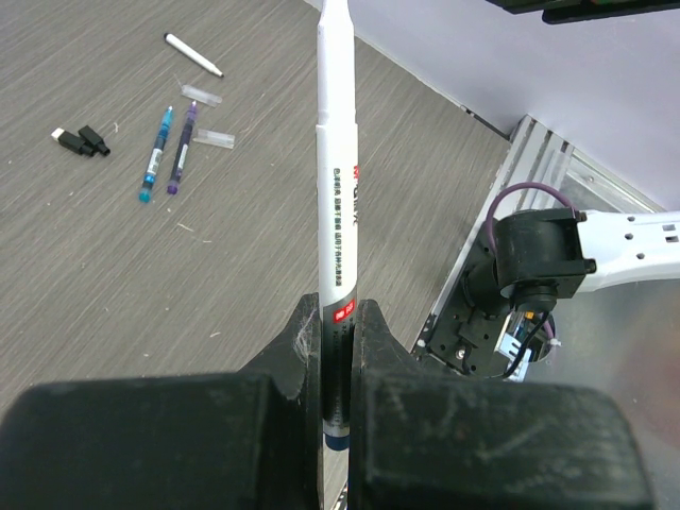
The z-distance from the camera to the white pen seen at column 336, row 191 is 10.0 cm.
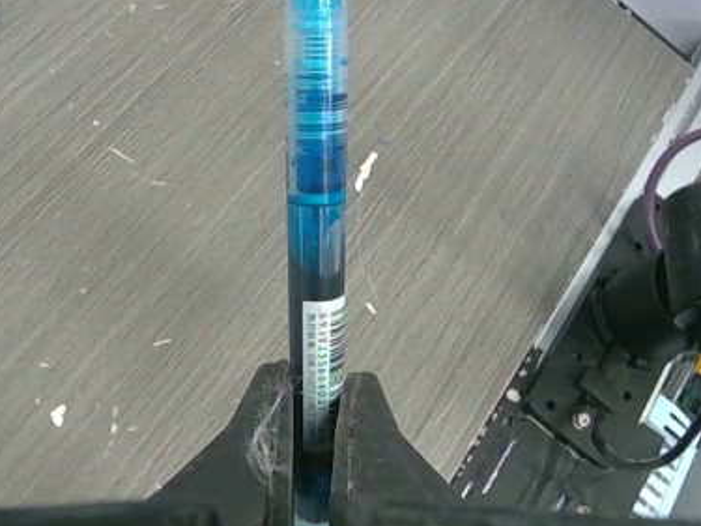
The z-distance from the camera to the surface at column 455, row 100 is 51.8 cm.
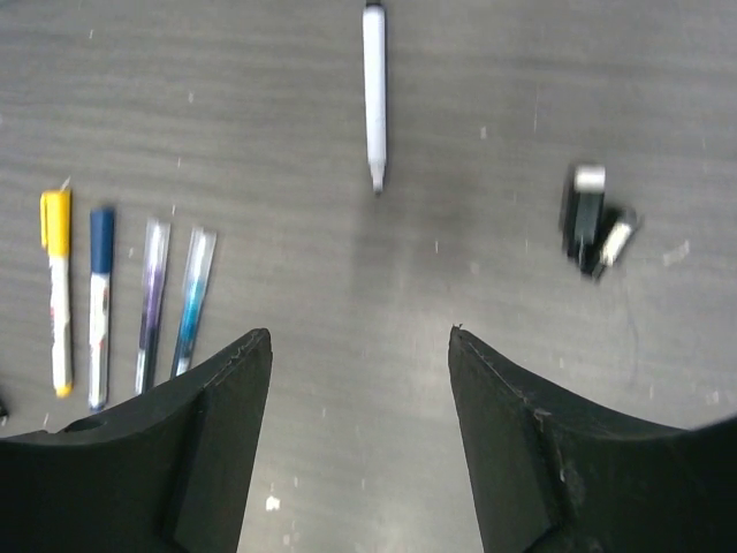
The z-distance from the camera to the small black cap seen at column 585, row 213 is 19.6 cm.
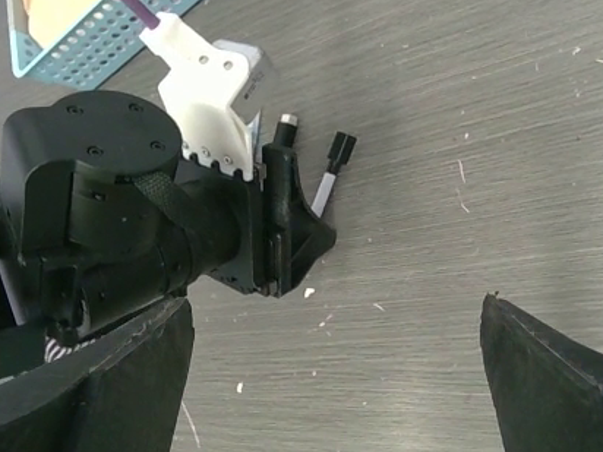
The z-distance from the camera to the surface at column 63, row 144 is 24.5 cm.
